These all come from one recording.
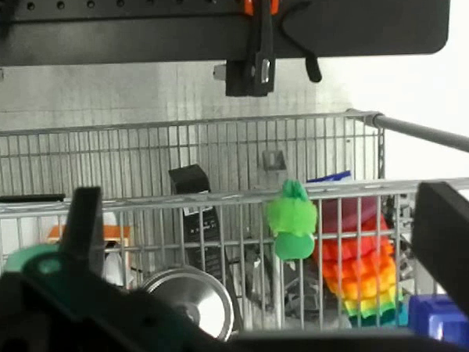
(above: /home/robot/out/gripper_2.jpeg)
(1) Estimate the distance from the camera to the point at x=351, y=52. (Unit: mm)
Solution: The camera sees the point at x=351, y=52 at a depth of 542 millimeters.
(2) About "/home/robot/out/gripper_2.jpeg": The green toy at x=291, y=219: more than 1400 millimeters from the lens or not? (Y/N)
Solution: N
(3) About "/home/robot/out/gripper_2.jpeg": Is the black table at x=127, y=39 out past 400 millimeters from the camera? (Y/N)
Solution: Y
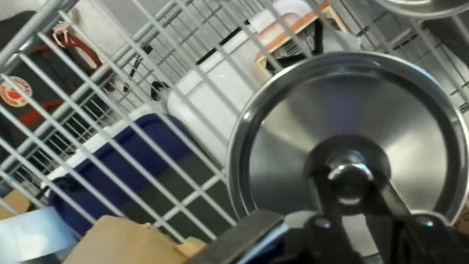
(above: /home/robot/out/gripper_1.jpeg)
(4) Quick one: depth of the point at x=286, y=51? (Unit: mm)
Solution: From the lens, the point at x=286, y=51 is about 613 millimeters away.
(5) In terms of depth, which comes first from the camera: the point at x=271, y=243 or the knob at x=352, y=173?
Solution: Between the point at x=271, y=243 and the knob at x=352, y=173, the one more in the foreground is the point at x=271, y=243.
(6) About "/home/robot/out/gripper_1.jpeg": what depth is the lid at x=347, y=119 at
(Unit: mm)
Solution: The distance from the camera to the lid at x=347, y=119 is 183 millimeters.
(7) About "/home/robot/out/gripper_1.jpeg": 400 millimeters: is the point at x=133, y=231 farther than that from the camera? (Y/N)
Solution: N
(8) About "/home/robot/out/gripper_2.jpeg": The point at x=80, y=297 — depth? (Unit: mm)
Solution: Relative to the camera, the point at x=80, y=297 sits at a depth of 99 millimeters.
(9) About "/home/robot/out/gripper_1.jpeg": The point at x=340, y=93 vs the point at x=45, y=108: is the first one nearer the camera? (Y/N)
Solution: Y
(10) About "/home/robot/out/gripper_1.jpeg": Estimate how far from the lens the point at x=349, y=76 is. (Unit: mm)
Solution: The range from the camera to the point at x=349, y=76 is 182 millimeters.
